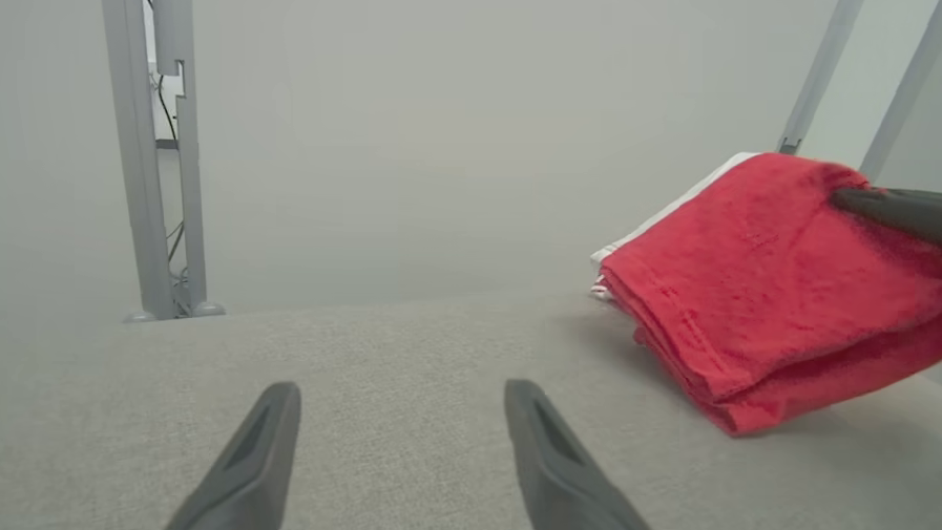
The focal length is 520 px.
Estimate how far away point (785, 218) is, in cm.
30.2
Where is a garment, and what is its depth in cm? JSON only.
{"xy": [795, 302], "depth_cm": 28.4}
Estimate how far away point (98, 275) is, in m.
0.55
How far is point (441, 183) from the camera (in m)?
0.68
